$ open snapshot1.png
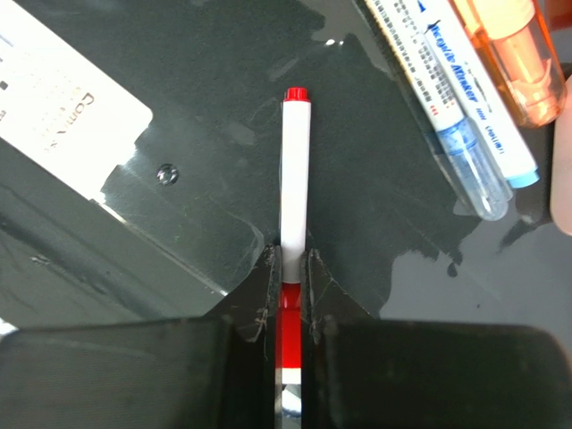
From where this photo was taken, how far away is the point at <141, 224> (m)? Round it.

0.15 meters

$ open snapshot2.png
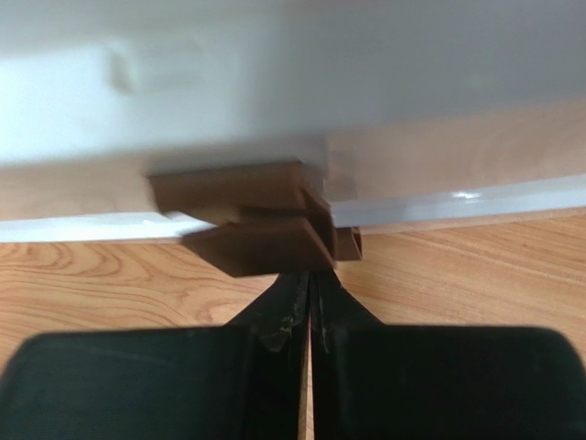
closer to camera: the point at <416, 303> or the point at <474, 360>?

the point at <474, 360>

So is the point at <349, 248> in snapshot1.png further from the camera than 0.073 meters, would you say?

yes

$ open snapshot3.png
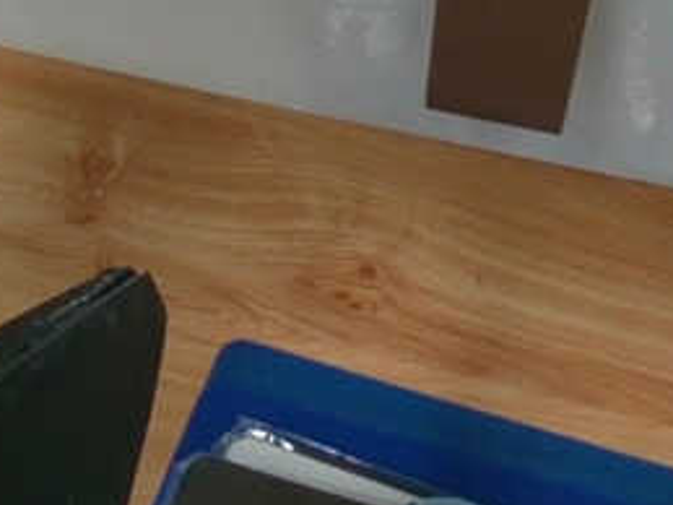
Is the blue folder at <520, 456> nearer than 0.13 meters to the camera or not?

no

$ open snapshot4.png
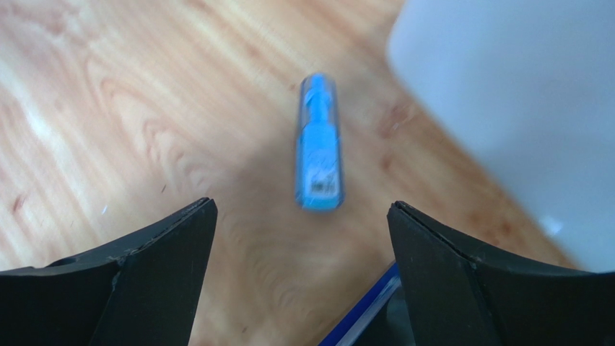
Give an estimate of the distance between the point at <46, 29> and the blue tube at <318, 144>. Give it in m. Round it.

0.20 meters

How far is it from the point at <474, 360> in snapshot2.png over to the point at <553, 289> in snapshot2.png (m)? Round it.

0.16 meters

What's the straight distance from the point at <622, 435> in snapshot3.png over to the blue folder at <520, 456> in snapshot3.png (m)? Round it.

0.03 meters

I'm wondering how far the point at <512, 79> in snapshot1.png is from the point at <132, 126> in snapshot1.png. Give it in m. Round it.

0.14 meters

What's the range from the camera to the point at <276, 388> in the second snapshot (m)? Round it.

0.05 meters

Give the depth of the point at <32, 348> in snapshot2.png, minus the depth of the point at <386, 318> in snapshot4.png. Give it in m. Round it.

-0.12 meters

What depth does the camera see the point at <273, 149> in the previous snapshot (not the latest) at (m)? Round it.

0.36 meters

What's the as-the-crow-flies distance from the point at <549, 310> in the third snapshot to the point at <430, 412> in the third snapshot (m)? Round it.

0.05 meters

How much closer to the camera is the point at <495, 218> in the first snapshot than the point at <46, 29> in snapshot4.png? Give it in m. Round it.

0.04 meters

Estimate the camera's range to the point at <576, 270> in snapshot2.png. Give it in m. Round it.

0.16 meters

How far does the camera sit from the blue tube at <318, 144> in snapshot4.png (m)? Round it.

0.17 meters

